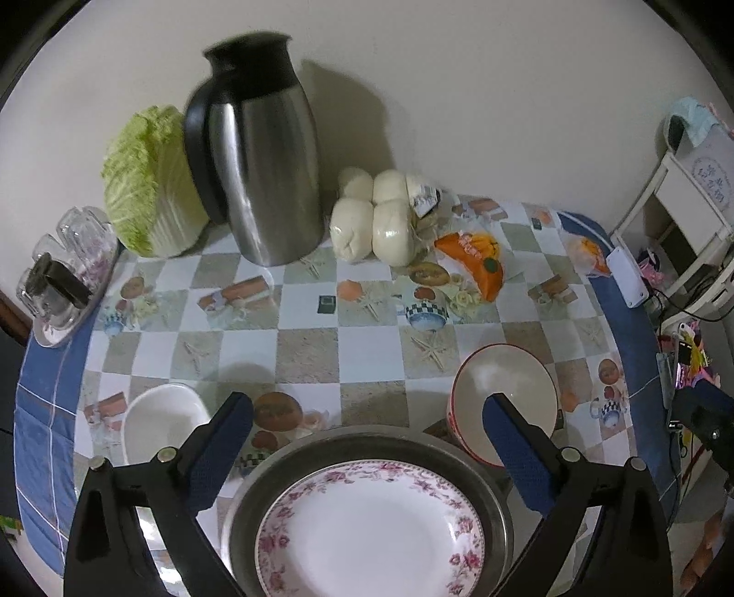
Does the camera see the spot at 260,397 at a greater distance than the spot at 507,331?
no

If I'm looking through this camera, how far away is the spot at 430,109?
about 305mm

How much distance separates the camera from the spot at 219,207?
about 206mm

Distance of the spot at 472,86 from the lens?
about 267mm

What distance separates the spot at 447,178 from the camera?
about 408mm

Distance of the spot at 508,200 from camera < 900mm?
yes

